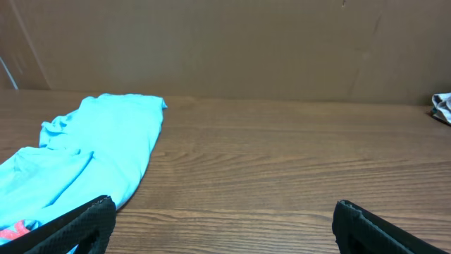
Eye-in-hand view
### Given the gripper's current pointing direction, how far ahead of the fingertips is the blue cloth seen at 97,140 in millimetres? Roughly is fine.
270

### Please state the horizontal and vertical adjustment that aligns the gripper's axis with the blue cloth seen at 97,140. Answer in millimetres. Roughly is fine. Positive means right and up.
(-221, -120)

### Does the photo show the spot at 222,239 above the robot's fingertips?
no

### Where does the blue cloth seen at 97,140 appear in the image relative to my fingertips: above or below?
above

